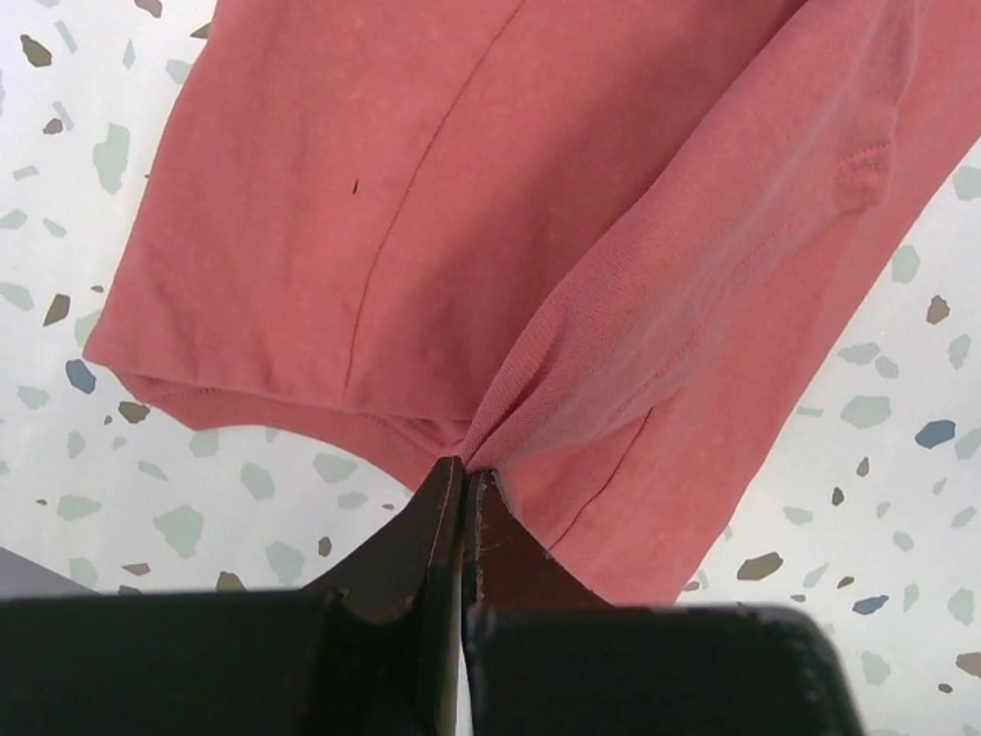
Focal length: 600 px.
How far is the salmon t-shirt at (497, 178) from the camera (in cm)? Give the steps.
True size ≈ 25.9 cm
Opposite edges: (202, 56), (845, 322)
Apparent size = √((845 - 202)² + (322 - 56)²) = 696 px
Depth = focal length × true size / apparent size = 600 × 25.9 / 696 = 22.3 cm
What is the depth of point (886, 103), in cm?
19.8
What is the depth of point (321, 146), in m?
0.222
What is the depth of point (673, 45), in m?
0.206
